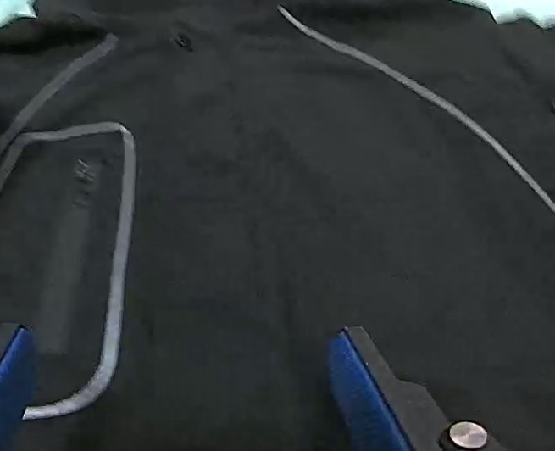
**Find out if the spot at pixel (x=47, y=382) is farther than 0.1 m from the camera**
yes

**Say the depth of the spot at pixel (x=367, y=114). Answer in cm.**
27.7 cm

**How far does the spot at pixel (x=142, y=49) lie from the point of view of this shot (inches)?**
12.6 in

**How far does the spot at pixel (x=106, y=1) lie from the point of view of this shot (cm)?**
33.7 cm

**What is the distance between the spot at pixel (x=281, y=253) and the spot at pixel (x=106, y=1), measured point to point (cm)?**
24.1 cm

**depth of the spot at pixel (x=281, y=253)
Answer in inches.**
8.7 in

